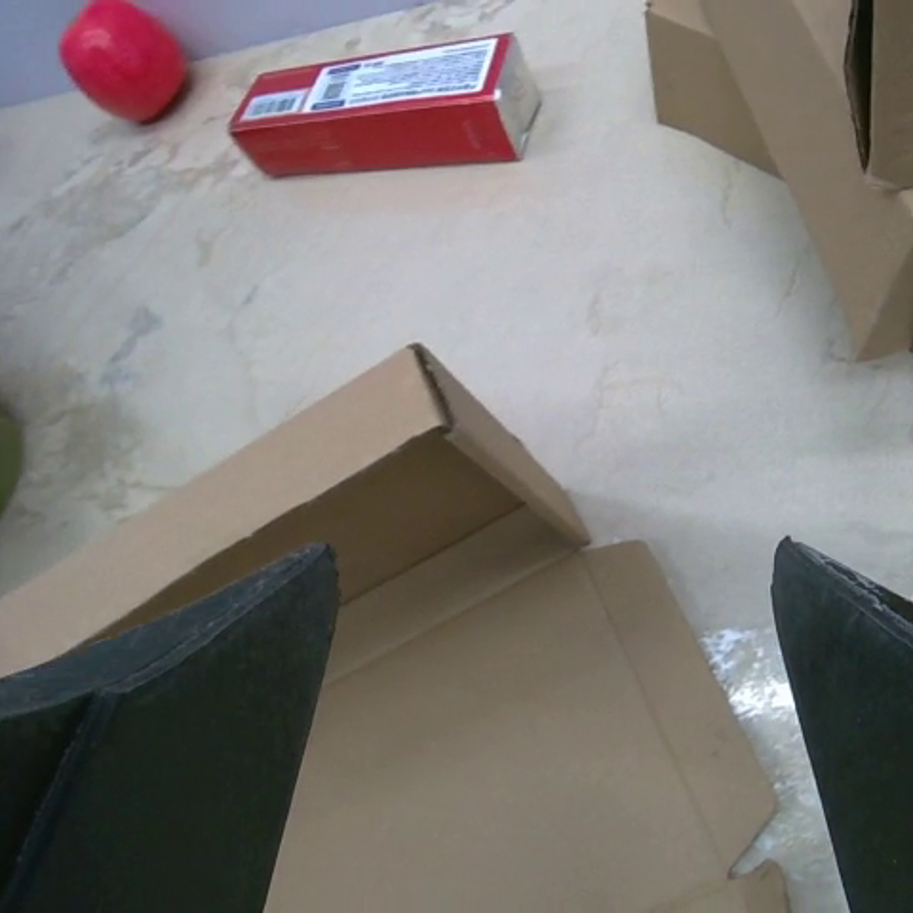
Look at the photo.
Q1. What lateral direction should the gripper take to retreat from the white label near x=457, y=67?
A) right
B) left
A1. A) right

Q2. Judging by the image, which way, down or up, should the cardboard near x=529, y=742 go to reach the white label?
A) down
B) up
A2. B) up

